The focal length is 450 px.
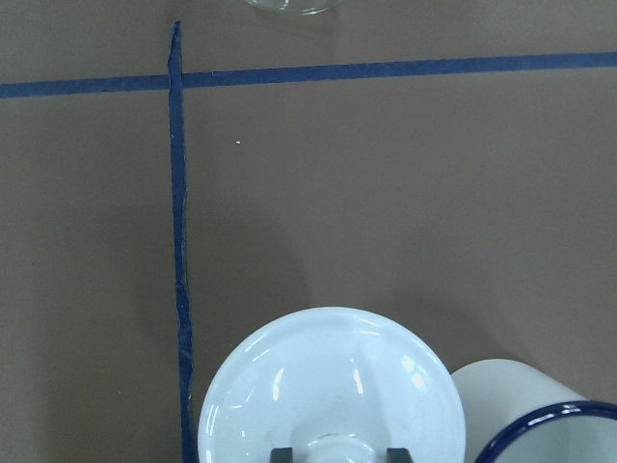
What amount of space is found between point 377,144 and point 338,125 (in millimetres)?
28

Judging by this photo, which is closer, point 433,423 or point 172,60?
point 433,423

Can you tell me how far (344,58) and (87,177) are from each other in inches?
7.36

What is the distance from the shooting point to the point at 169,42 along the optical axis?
297mm

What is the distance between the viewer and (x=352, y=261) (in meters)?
0.291

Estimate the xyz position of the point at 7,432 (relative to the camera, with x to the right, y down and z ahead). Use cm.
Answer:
(-19.9, 13.1, 29.3)

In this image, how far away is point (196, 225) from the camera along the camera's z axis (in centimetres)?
29.4

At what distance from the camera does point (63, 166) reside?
29.7 cm

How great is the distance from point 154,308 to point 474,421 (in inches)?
7.91

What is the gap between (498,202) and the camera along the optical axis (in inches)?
11.43

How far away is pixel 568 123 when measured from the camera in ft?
0.953

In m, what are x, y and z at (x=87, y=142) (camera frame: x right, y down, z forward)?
(-0.147, -0.061, 0.296)

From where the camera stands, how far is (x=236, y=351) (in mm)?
187

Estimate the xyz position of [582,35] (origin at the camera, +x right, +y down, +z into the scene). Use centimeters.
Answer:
(17.9, -13.0, 29.1)

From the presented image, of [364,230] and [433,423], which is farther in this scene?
[364,230]

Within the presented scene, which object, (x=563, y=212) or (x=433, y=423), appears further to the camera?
(x=563, y=212)

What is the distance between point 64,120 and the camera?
0.297 metres

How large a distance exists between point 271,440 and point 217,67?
0.229 m

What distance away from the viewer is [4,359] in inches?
11.60

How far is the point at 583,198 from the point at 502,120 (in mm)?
73

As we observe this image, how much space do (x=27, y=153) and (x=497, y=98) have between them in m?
0.312
